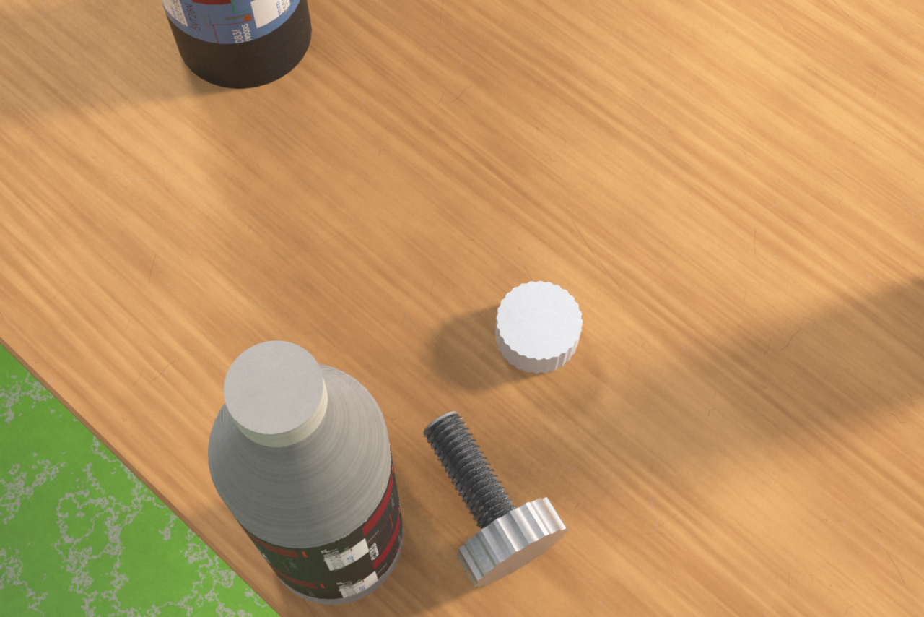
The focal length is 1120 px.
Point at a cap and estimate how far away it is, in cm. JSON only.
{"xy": [538, 326], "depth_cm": 54.3}
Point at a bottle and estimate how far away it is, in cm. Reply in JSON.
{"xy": [307, 472], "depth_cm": 36.1}
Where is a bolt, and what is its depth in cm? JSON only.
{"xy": [491, 507], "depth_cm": 49.4}
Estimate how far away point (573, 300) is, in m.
0.549
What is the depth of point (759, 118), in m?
0.616
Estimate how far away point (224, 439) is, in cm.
37.4
